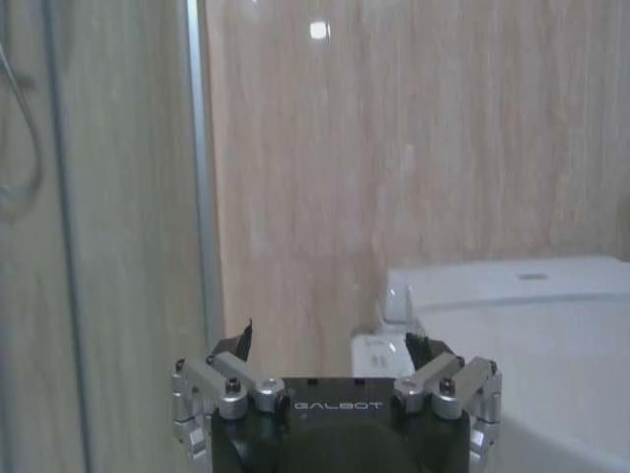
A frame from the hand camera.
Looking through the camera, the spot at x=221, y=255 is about 69.7 centimeters away.
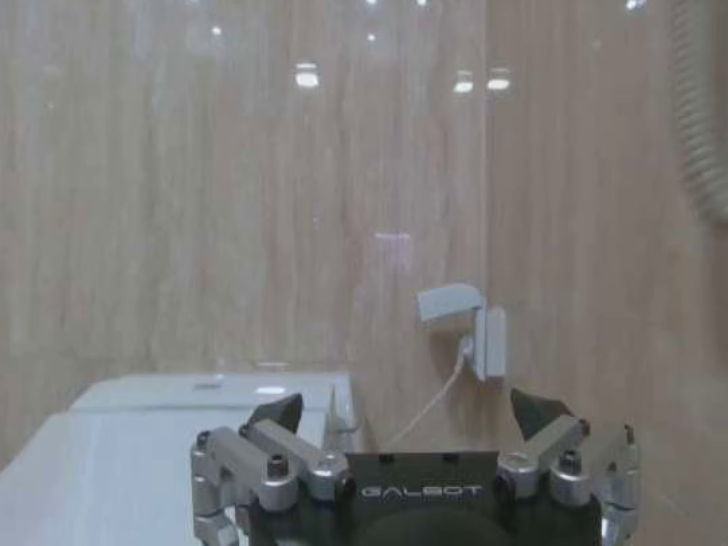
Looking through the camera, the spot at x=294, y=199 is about 84.7 centimeters away.
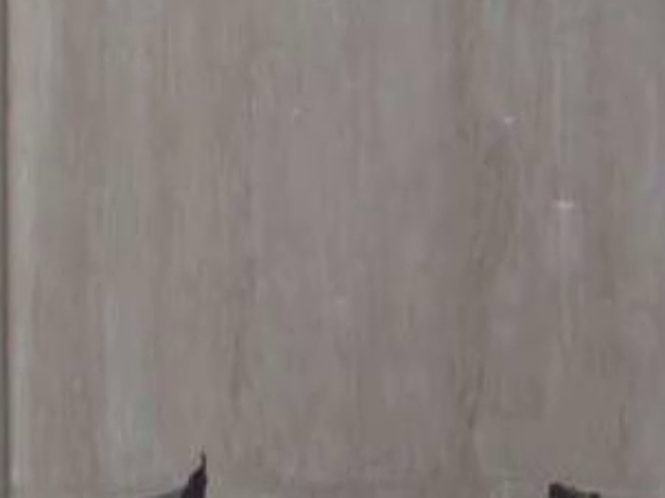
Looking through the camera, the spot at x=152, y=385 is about 49.3 centimeters away.
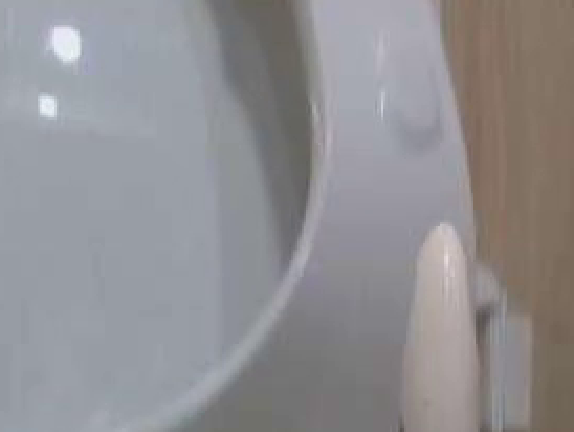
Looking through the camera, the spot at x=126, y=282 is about 33.3 centimeters away.
